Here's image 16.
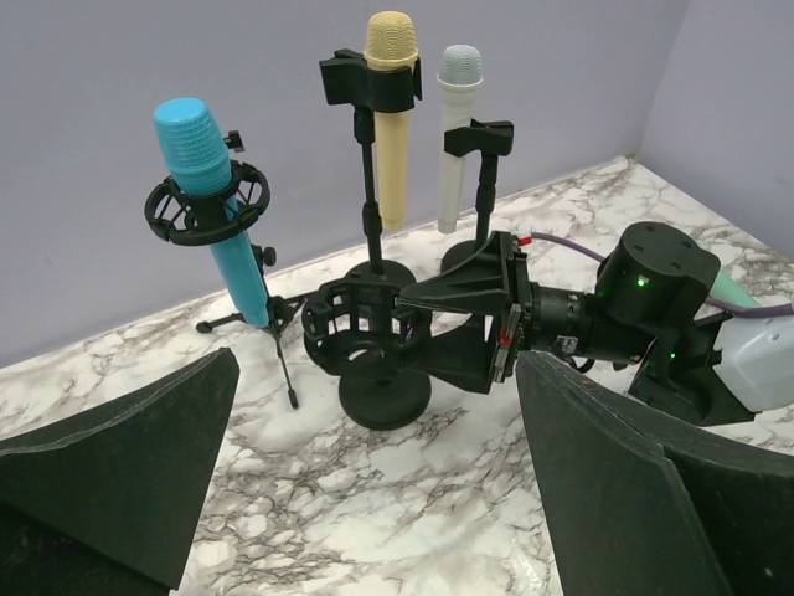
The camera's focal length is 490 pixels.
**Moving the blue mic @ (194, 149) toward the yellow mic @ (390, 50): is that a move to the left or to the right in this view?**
right

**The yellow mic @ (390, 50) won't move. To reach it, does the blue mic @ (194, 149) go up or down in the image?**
up

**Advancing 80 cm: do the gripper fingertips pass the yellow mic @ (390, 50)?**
yes

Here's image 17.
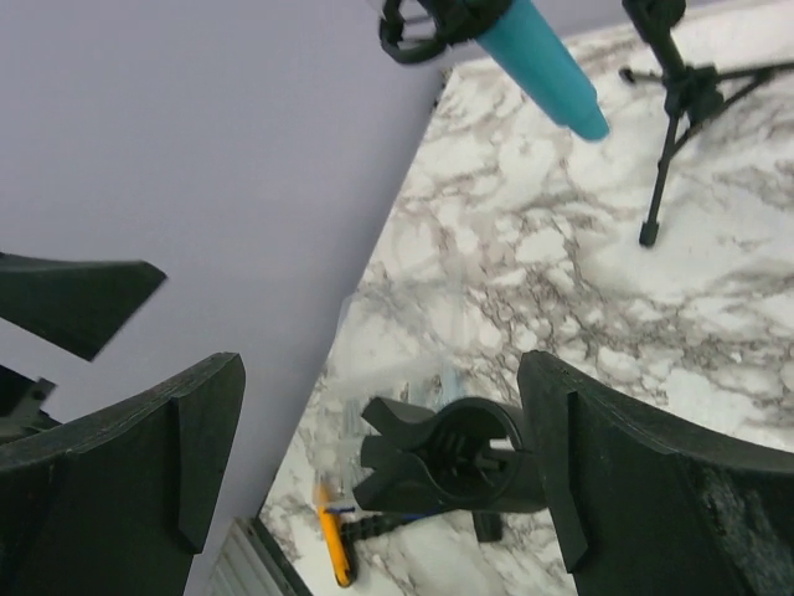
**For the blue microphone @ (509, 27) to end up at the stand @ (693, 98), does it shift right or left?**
right

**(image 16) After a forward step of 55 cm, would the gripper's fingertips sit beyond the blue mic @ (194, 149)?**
yes

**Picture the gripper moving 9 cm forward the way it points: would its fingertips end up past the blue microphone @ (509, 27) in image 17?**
no

